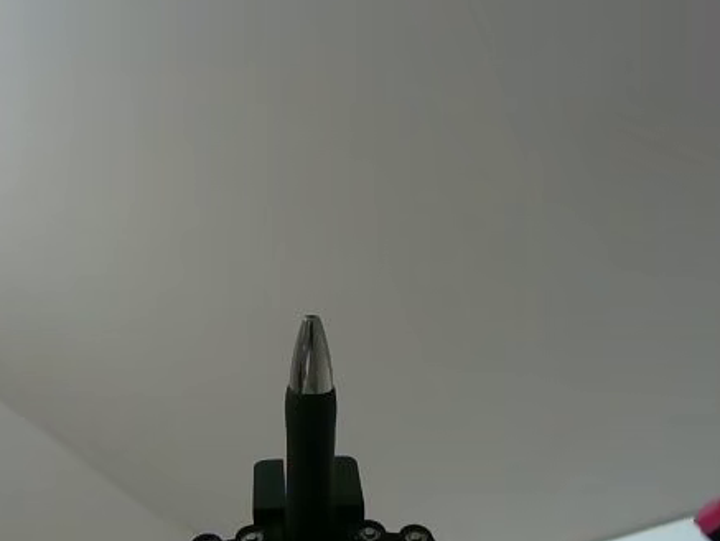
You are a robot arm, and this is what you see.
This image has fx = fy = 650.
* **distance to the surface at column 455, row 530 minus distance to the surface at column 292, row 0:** 266 millimetres.
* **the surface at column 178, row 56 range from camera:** 346 millimetres.
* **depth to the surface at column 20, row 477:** 689 millimetres.
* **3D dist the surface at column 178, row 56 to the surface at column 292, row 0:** 78 millimetres.
